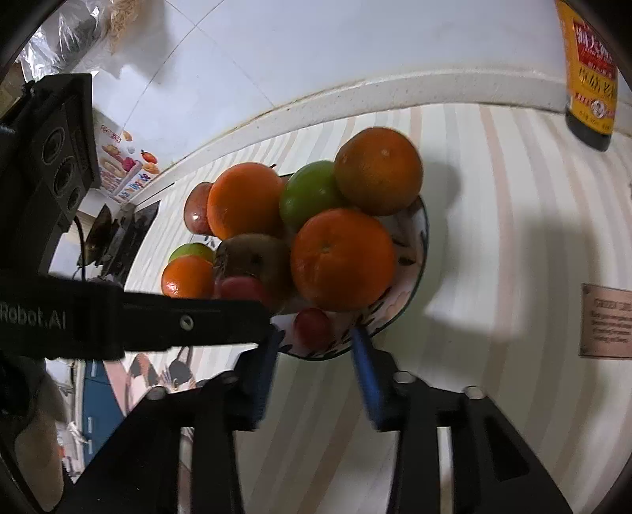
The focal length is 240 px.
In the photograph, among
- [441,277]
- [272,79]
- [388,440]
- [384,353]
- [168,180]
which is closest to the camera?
[384,353]

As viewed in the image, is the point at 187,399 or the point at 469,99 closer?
the point at 187,399

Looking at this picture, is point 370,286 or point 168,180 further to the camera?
point 168,180

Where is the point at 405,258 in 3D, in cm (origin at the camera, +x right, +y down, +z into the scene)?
(5.6, -0.6, 14.3)

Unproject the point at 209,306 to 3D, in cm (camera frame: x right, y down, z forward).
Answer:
(-3.8, 1.4, 8.2)

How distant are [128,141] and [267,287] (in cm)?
64.1

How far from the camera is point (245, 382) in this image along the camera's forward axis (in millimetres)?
77

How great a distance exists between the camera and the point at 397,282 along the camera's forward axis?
14.0cm

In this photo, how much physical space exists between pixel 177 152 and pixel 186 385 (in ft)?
1.662

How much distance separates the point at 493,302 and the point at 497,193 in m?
0.085

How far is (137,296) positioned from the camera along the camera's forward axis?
0.057 m

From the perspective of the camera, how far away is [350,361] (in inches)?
6.05

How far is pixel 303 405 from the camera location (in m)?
0.155

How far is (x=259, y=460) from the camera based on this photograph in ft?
0.491

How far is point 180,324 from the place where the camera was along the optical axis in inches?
2.82

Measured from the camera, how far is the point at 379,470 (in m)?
0.110

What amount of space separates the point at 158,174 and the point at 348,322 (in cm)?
72.9

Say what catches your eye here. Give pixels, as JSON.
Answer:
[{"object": "yellow-labelled dark sauce bottle", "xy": [592, 75]}]
